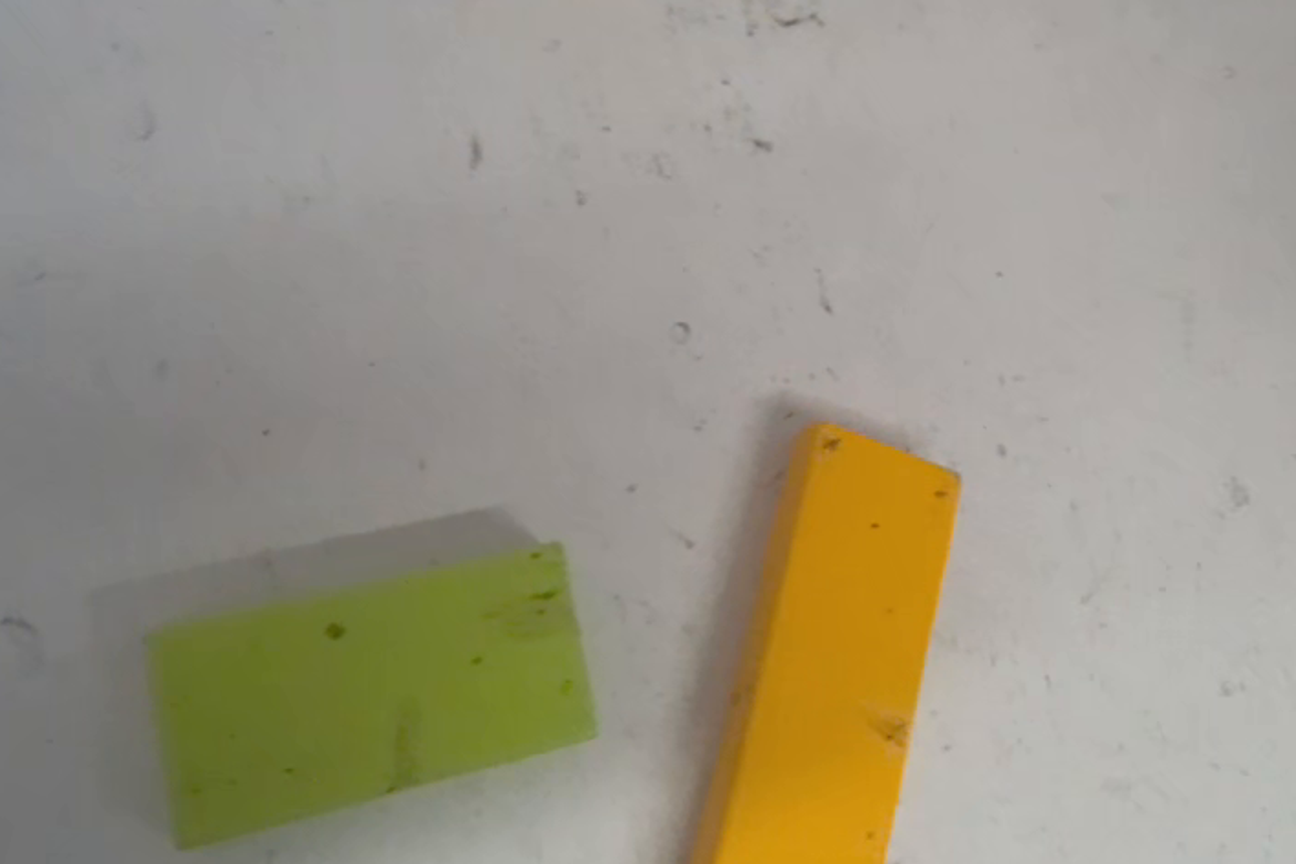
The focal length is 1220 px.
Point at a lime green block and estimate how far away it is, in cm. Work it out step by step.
Location: (394, 685)
Opposite edges: (161, 741), (581, 650)
Span in the image = √((581 − 161)² + (741 − 650)²) = 430 px
Real span ≈ 6.0 cm
Depth = focal length × real span ÷ span in the image = 1220 × 6.0 ÷ 430 = 17.0 cm
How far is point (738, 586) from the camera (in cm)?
21.7
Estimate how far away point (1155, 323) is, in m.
0.258
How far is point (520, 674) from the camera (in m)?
0.188
